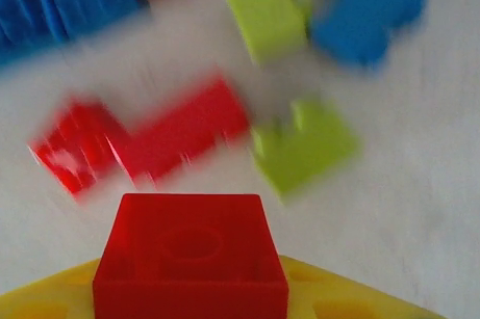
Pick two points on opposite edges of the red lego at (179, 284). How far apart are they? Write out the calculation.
Real span ≈ 3.0 cm
Endpoints: (93, 284), (286, 284)
Apparent span = 286 - 93 = 193 px
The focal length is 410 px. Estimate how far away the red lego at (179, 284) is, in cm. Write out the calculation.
Depth = focal length * real span / apparent span = 410 * 3.0 / 193 = 6.4 cm
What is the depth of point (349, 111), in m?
0.16
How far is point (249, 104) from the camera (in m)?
0.17
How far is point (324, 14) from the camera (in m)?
0.13
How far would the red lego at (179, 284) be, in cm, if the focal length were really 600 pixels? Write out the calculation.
Depth = focal length * real span / apparent span = 600 * 3.0 / 193 = 9.3 cm
